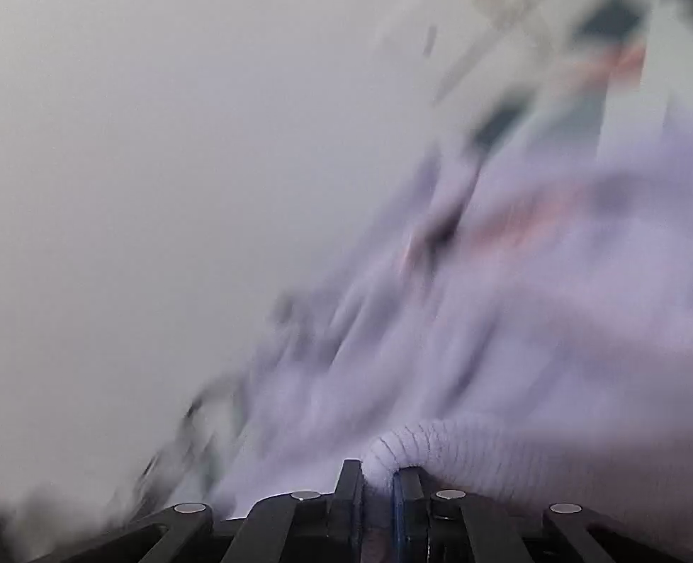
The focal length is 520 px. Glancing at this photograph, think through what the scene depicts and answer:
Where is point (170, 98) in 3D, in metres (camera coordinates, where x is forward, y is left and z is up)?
(0.548, 0.195, 0.206)

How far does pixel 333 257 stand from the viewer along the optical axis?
2.156 feet

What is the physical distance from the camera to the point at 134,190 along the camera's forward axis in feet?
1.945

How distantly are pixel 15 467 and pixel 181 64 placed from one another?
73.3cm

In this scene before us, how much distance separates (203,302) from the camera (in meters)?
0.672

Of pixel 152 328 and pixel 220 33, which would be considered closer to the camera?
pixel 220 33

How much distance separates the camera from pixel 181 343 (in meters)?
0.698

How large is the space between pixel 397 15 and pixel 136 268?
1.406 ft

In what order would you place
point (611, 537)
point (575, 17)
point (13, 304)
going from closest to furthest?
1. point (611, 537)
2. point (575, 17)
3. point (13, 304)

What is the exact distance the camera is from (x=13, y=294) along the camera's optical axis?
0.636 meters

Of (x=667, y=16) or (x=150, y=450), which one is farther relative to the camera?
(x=150, y=450)

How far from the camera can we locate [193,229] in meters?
0.624

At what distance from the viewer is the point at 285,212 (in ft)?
2.050

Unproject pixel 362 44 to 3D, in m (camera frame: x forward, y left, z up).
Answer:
(0.536, -0.014, 0.257)

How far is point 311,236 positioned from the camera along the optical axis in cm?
64.2

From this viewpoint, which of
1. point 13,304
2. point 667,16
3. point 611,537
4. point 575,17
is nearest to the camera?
point 611,537

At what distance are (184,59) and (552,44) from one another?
405 millimetres

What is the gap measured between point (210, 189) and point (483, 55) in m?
0.343

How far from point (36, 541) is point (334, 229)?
0.742m

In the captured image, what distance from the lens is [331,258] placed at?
657 mm

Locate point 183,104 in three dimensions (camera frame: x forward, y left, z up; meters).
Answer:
(0.552, 0.181, 0.199)

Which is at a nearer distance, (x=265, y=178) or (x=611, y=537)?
(x=611, y=537)

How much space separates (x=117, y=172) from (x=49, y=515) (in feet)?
2.136
